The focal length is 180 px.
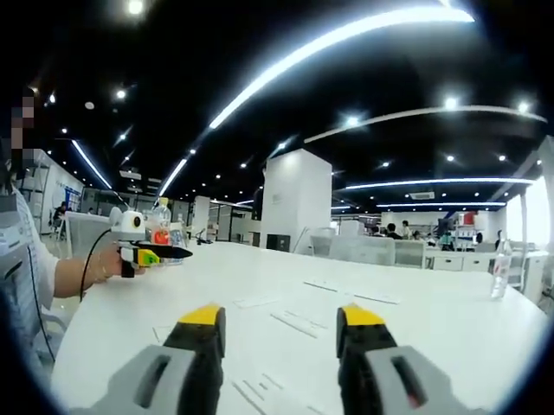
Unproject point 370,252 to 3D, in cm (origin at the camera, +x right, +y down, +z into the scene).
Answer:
(61.9, 20.2, 110.9)

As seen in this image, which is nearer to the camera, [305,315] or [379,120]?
[305,315]

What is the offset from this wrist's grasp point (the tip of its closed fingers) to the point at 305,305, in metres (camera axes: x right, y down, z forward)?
(0.044, 0.122, 0.229)

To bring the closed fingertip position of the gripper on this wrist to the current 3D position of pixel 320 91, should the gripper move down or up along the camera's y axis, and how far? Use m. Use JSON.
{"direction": "up", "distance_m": 1.844}

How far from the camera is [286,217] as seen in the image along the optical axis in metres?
3.180

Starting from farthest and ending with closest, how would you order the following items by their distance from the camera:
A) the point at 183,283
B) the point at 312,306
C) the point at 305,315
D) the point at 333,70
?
1. the point at 333,70
2. the point at 183,283
3. the point at 312,306
4. the point at 305,315

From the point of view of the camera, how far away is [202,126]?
2.822 metres

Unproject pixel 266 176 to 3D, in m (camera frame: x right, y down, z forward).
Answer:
(-0.261, -0.936, 3.696)

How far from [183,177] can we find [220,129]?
294.7 centimetres

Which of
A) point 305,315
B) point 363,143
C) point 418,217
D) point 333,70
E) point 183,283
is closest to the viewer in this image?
point 305,315

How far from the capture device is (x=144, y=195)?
5021 mm

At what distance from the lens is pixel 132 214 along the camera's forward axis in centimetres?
27.7

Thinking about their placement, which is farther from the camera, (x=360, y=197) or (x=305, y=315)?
(x=360, y=197)

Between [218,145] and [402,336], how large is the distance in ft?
13.479

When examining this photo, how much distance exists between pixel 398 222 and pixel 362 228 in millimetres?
3945

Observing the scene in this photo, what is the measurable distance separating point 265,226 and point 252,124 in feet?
6.395

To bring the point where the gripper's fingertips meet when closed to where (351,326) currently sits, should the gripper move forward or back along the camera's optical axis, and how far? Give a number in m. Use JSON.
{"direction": "back", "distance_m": 0.050}

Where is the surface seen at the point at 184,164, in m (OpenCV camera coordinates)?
(-2.553, -1.562, 4.327)

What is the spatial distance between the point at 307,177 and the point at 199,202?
368.0 centimetres

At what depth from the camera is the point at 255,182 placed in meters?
5.273

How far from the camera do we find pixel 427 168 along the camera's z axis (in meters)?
3.158

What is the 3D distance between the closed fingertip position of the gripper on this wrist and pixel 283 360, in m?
0.112

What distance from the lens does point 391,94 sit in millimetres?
1670

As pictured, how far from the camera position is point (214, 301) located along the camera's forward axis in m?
0.329

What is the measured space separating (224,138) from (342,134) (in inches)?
90.32

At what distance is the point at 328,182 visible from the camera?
142.29 inches

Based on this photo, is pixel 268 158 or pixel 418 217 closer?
pixel 268 158
